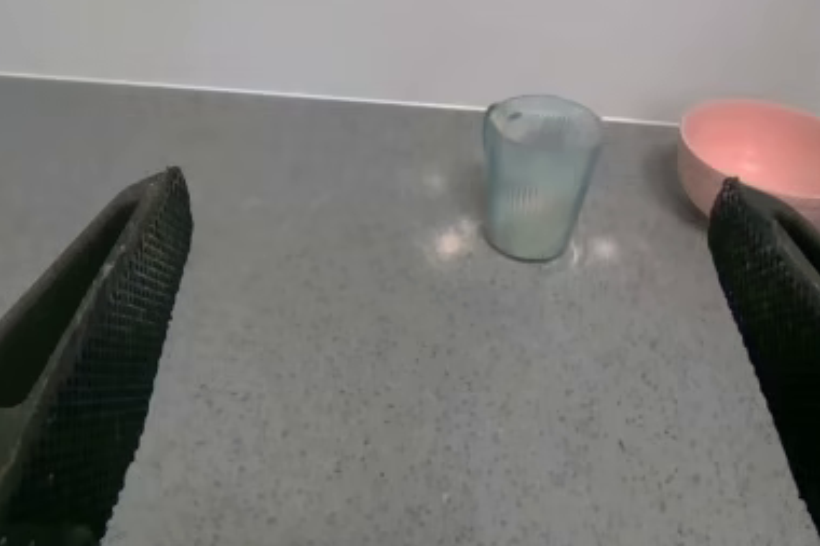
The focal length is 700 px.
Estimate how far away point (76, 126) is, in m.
0.70
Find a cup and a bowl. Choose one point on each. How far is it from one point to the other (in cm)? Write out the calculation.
Cup: at (538, 178), depth ≈ 51.3 cm
Bowl: at (773, 160), depth ≈ 60.9 cm
Offset in the image plane ≈ 22.9 cm
Depth offset = 60.9 − 51.3 = 9.6 cm
Total distance = √(offset in the image plane² + depth offset²) = √(22.9² + 9.6²) = 24.8 cm
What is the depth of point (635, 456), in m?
0.42
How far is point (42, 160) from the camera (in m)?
0.65
